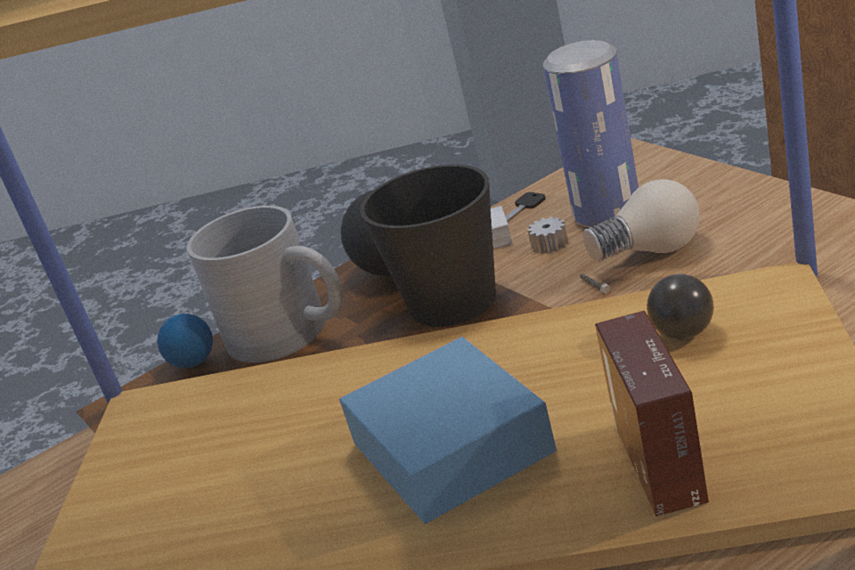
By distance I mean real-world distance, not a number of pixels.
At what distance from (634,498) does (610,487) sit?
0.052 feet

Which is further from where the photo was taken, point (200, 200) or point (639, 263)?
point (200, 200)

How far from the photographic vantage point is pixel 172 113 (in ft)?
11.147

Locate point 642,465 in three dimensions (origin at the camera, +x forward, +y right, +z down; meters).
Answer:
(0.556, 0.107, 0.090)

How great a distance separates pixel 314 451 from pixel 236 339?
0.154m

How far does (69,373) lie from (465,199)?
7.061 ft

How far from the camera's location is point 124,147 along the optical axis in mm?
3446

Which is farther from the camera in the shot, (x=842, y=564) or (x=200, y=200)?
(x=200, y=200)

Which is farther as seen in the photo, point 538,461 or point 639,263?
point 639,263

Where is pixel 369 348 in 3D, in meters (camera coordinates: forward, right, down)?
(0.761, -0.040, 0.043)

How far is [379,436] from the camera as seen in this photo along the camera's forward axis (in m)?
0.612

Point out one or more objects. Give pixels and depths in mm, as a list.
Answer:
- cup (440, 249): 742 mm
- bolt (597, 284): 776 mm

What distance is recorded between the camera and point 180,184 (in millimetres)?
3514

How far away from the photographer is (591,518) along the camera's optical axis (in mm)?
569

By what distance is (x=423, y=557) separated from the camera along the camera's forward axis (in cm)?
57.5

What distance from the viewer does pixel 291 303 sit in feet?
2.593

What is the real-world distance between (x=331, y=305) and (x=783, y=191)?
34.6 centimetres

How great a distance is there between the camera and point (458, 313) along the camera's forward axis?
0.777 meters
